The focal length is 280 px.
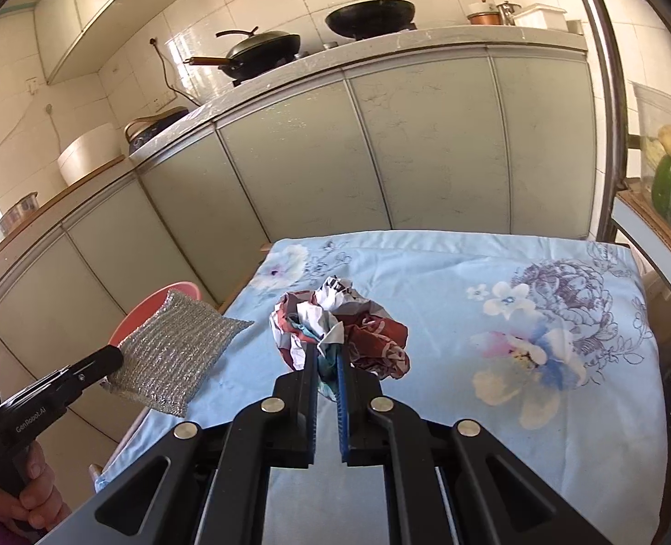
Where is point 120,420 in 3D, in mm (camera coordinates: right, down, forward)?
(-621, 431, 556)

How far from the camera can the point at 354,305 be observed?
0.434ft

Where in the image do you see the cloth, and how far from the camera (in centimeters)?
(374, 338), 12.3 centimeters

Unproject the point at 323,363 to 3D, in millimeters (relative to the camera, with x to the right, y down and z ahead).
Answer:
(-5, 36, 108)

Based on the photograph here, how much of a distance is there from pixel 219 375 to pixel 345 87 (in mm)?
685

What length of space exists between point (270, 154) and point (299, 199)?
163 mm

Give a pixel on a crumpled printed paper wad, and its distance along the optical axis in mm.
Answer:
(342,326), 119 mm

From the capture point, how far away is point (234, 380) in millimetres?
256

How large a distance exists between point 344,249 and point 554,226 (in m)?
0.851

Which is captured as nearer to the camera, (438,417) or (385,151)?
(438,417)

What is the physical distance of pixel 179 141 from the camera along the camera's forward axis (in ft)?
2.357

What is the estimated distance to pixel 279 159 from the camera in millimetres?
746

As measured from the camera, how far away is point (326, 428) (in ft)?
0.635

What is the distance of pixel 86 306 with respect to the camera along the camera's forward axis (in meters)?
0.552

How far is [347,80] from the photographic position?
1.942 ft

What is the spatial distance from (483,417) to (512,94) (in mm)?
784

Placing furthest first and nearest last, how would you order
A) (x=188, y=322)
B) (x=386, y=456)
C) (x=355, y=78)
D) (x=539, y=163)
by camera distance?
(x=539, y=163), (x=355, y=78), (x=188, y=322), (x=386, y=456)

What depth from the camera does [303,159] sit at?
2.439ft

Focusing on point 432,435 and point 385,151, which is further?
point 385,151
